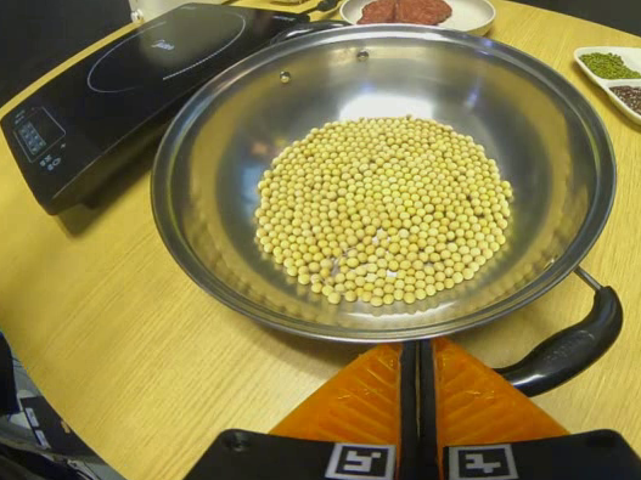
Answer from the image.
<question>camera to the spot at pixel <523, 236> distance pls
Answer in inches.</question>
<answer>Roughly 7.9 inches.</answer>
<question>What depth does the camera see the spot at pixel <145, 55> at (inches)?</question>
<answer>Roughly 14.3 inches.</answer>
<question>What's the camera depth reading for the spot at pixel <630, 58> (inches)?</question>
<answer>Roughly 11.9 inches.</answer>
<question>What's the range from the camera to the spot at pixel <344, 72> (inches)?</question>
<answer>Roughly 10.6 inches.</answer>
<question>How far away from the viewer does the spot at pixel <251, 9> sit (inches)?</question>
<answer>Roughly 15.6 inches.</answer>
